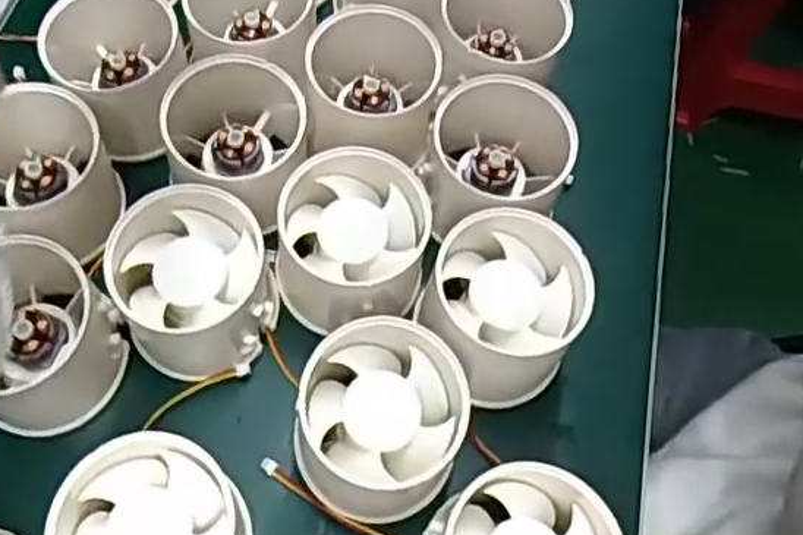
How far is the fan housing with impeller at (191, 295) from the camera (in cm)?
30.3
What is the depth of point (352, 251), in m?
0.288
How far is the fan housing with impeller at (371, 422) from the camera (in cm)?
28.6
